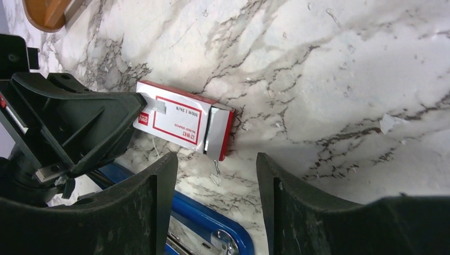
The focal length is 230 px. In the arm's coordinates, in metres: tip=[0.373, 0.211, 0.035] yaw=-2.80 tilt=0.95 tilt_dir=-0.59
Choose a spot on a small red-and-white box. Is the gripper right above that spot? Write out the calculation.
Small red-and-white box: at (178, 119)
Going straight down, the gripper lands at: (237, 151)
Gap right in the image ≈ -0.039 m
Gap up in the image ≈ 0.022 m
Image right, in the arm's axes = (cos(yaw), sin(yaw)) = (cos(-2.80), sin(-2.80)) = (-0.942, -0.335)
Image up, in the arm's axes = (-sin(yaw), cos(yaw)) = (0.335, -0.942)
Move = gap right × image right + gap up × image up = -0.039 × (-0.942, -0.335) + 0.022 × (0.335, -0.942) = (0.044, -0.008) m
Target = tip + move = (0.373, 0.211) + (0.044, -0.008) = (0.417, 0.203) m
Distance to move = √(0.044² + (-0.008)²) = 0.045 m
Lined up (within 0.02 m)? 0.045 ≥ 0.02, so no
